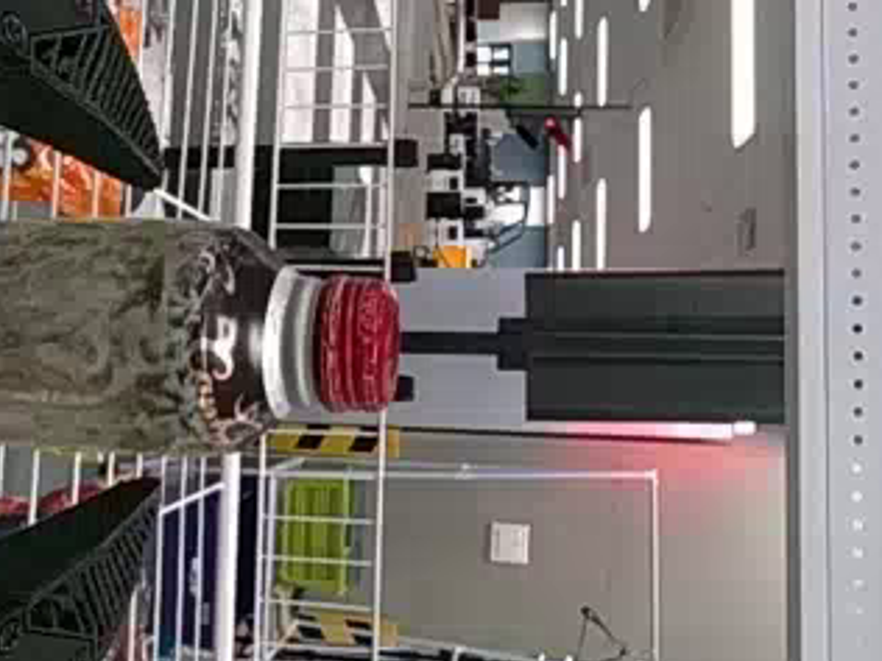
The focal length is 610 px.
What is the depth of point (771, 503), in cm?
182.7
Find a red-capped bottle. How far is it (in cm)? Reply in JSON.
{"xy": [87, 333], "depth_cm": 13.9}
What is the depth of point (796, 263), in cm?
34.8
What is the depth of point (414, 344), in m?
1.290
